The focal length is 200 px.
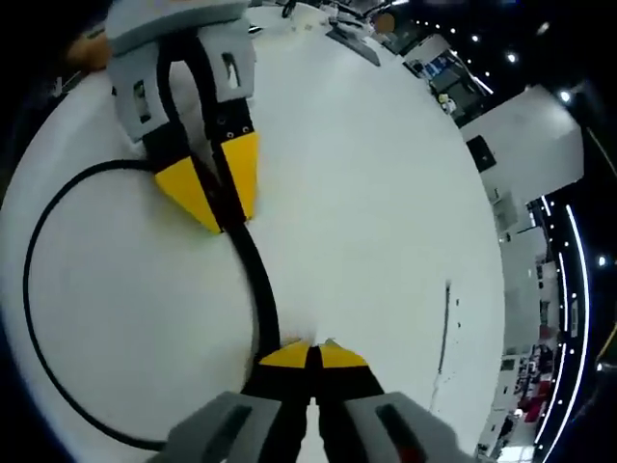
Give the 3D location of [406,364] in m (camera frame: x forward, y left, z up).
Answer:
(0.161, -0.094, -0.118)

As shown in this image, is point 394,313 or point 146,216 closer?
point 146,216

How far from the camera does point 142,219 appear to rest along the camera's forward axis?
0.090 metres

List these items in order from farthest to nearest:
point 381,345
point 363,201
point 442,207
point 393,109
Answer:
1. point 393,109
2. point 442,207
3. point 363,201
4. point 381,345

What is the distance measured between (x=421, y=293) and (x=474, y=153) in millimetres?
2526

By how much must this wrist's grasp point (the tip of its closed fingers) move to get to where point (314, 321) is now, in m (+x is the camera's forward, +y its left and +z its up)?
(0.001, 0.009, 0.005)

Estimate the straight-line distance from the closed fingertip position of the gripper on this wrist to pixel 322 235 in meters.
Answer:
0.066

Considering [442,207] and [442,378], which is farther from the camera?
[442,207]

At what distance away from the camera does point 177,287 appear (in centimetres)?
9.4

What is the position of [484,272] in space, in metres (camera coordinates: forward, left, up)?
(0.353, -0.414, -0.065)

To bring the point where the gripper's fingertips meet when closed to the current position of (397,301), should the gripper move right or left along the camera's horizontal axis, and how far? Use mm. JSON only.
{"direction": "right", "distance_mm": 68}

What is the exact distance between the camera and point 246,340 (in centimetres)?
10.5

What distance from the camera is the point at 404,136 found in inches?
11.03

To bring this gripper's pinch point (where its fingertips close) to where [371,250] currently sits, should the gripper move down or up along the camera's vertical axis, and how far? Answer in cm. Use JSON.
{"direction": "up", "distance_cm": 5.1}

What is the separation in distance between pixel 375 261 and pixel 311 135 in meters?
0.130

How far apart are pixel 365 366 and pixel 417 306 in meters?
0.143

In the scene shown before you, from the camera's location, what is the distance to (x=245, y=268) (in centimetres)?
11.6

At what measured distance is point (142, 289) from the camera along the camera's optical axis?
8.2 cm

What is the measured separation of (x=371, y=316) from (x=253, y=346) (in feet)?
0.312

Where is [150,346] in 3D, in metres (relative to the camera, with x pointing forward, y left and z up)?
(0.076, 0.090, -0.057)

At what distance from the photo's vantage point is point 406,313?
17.4 cm

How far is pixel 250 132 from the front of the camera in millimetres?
95

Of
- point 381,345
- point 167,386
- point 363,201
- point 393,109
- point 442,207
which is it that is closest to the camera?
point 167,386

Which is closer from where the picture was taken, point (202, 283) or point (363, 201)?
point (202, 283)

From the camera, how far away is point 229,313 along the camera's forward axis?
10.5 centimetres

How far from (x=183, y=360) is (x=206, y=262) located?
60mm

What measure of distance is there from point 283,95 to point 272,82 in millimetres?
27
